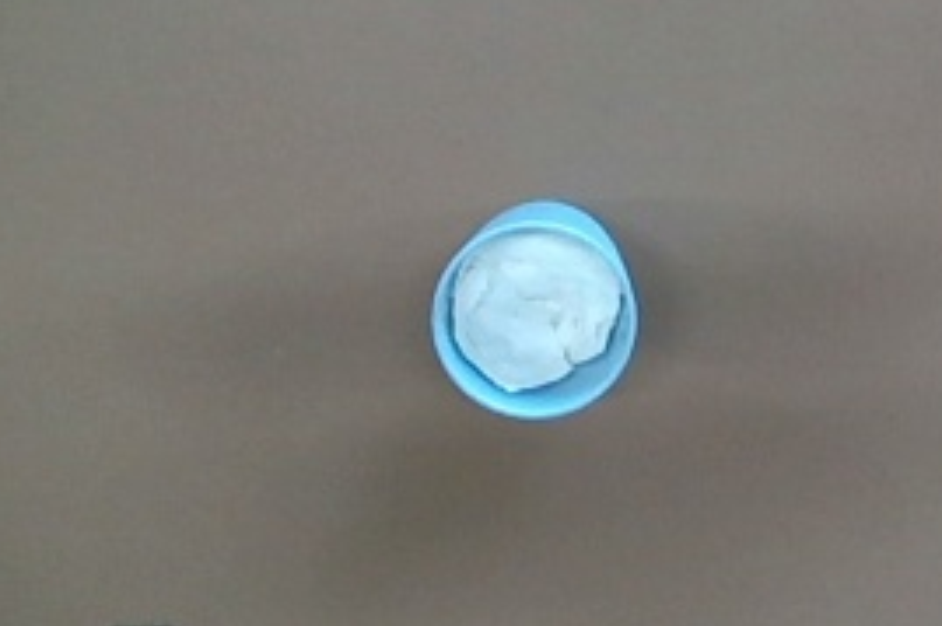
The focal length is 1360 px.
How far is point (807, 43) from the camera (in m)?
0.615
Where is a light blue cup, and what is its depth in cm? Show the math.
Location: (544, 215)
Endpoints: (487, 221), (581, 408)
Apparent size = √((581 − 487)² + (408 − 221)²) = 209 px
Actual size ≈ 8.4 cm
Depth = focal length × actual size ÷ apparent size = 1360 × 8.4 ÷ 209 = 54.7 cm
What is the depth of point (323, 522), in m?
0.640
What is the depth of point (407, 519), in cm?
64.1
